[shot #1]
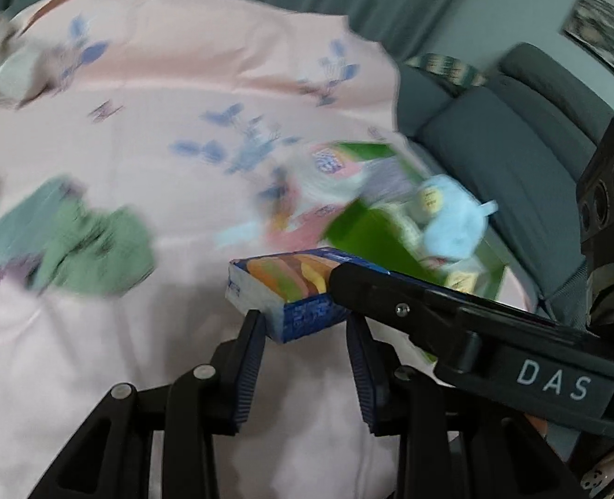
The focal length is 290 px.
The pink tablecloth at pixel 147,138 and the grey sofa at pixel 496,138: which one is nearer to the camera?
pink tablecloth

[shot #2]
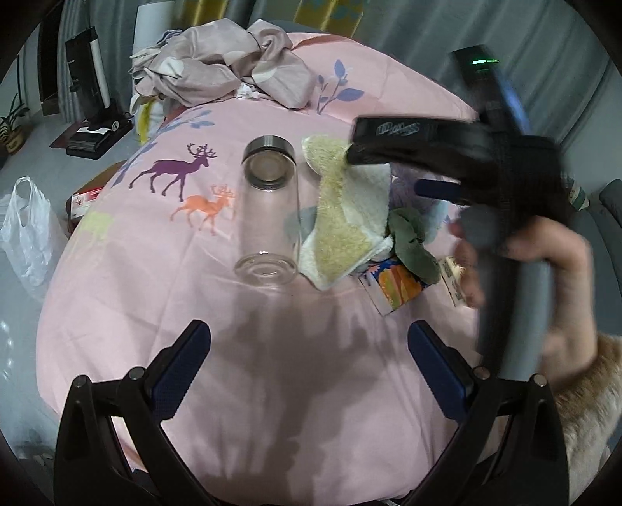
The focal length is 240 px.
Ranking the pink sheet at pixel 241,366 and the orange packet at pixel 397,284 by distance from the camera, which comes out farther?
orange packet

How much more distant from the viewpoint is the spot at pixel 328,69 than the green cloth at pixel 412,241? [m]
0.20

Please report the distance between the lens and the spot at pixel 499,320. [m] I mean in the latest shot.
0.09

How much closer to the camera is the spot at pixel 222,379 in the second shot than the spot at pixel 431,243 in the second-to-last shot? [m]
0.12

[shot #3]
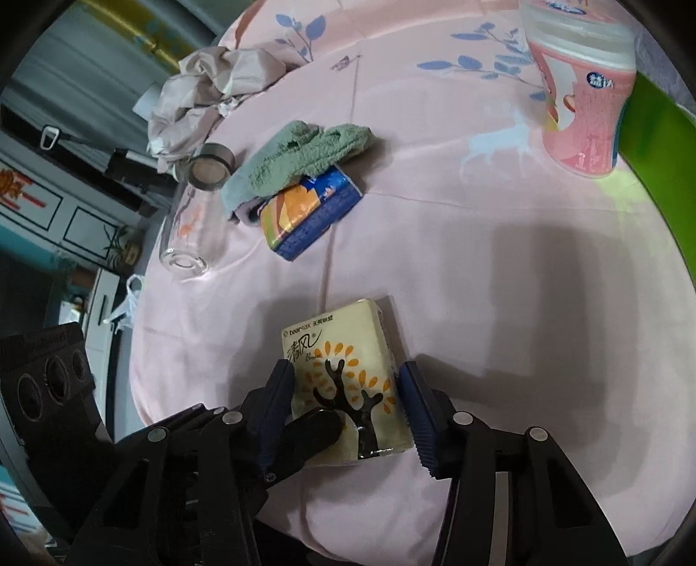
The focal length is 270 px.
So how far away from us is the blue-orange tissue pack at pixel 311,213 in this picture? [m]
0.17

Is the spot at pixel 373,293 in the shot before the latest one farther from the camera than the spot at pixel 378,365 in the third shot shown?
yes

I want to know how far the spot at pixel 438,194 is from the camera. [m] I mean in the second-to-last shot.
0.20

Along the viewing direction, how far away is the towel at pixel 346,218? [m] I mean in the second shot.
0.21

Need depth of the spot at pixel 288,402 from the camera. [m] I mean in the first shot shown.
0.19

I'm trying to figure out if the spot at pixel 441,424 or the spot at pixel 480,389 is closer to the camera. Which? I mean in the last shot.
spot at pixel 441,424

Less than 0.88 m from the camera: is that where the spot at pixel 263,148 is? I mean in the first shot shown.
yes

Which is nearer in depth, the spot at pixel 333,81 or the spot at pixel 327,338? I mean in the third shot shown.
spot at pixel 327,338

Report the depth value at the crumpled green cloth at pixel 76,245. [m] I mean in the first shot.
0.16

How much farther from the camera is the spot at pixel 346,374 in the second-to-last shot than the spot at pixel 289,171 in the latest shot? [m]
0.04

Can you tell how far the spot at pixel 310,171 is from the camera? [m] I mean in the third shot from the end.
0.22

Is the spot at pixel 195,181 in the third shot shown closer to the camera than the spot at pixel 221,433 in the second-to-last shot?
no

